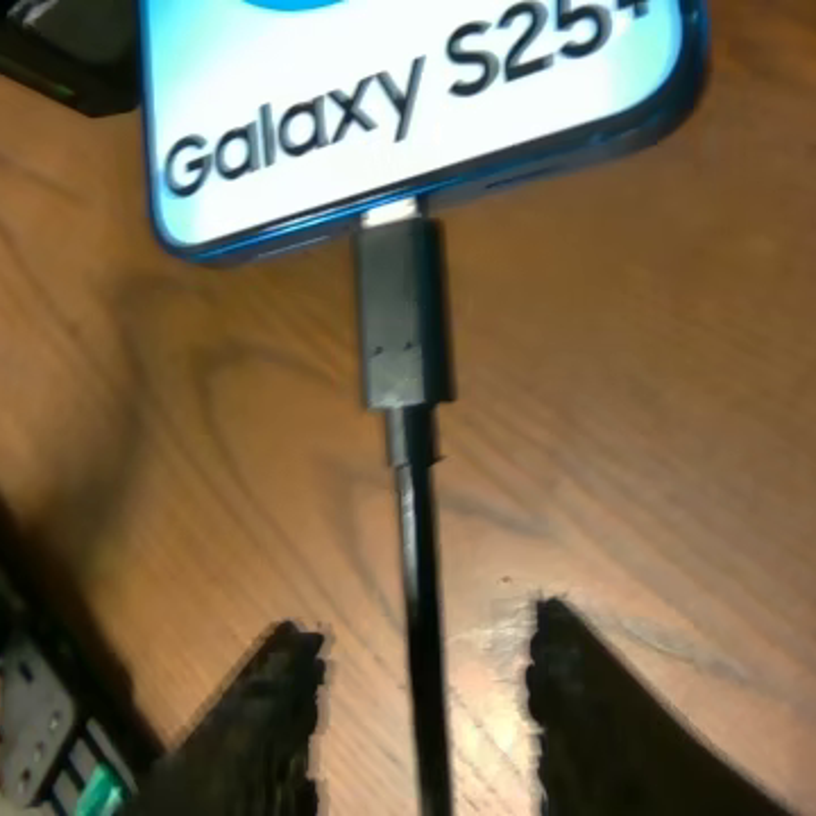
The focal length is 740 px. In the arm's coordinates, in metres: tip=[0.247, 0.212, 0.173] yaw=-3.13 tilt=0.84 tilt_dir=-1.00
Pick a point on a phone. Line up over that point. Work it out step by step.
Phone: pixel (341, 105)
Going straight down, the gripper lands at: (676, 625)
Offset right in the picture ~ 0.004 m
Offset up in the picture ~ 0.070 m
Picture right, in the arm's axes = (cos(yaw), sin(yaw)) = (cos(-3.13), sin(-3.13)) = (-1.000, -0.012)
Picture up, in the arm's axes = (-sin(yaw), cos(yaw)) = (0.012, -1.000)
Move = offset right * picture right + offset up * picture up = 0.004 * (-1.000, -0.012) + 0.070 * (0.012, -1.000) = (-0.003, -0.070) m
Target = tip + move = (0.247, 0.212) + (-0.003, -0.070) = (0.244, 0.142) m
Length of the move = sqrt((-0.003)**2 + (-0.070)**2) = 0.070 m
Lined up to begin with (within 0.02 m)? 0.070 >= 0.02, so no
